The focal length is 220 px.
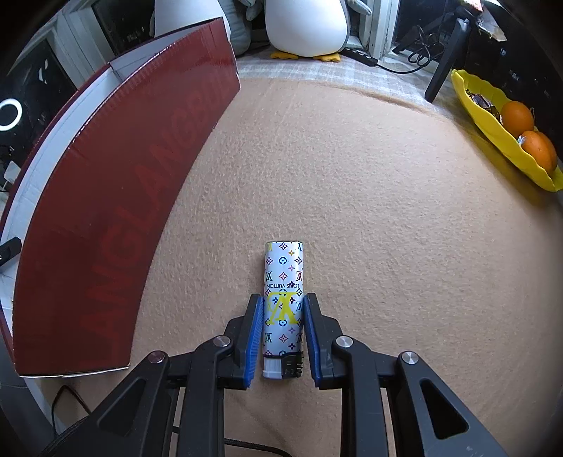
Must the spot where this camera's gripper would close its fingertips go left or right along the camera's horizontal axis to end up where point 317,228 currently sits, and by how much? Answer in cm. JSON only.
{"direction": "right", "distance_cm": 2.2}

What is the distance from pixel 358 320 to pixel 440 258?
80mm

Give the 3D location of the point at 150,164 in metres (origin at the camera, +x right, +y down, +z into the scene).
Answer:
(-0.090, -0.055, 0.122)

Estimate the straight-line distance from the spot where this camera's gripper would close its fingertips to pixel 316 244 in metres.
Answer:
0.044

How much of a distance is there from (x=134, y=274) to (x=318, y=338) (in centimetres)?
12.8

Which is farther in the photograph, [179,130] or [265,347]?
[179,130]

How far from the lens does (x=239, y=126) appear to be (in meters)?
0.186

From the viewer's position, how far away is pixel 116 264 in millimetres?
108

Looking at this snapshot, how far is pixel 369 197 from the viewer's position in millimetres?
150

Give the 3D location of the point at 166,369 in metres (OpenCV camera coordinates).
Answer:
(-0.043, 0.046, 0.062)

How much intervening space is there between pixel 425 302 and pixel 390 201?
7.9 cm

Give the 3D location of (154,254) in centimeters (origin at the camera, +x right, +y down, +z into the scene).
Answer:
(-9.9, 0.8, 14.7)

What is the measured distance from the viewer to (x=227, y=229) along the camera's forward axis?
0.150 meters

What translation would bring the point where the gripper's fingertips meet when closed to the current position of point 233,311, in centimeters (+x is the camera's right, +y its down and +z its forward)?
(-3.2, 0.6, 0.2)

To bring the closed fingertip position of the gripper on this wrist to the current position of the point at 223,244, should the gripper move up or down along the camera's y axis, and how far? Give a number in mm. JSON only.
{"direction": "up", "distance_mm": 36}

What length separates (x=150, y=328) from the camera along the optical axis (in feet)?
0.424

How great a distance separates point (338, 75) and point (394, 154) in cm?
15.5

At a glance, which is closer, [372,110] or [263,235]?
[263,235]

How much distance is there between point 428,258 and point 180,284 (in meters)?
0.178

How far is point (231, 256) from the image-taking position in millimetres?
143

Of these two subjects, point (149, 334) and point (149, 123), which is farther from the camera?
point (149, 334)

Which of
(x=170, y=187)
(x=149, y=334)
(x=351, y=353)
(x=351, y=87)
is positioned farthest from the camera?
(x=351, y=87)

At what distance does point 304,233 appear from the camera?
14.5 cm

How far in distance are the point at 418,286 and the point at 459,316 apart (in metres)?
0.047

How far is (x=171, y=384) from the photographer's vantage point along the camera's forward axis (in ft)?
0.202

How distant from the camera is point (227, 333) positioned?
0.283ft

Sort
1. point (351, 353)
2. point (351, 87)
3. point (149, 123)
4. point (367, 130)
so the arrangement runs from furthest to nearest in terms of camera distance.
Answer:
point (351, 87)
point (367, 130)
point (149, 123)
point (351, 353)
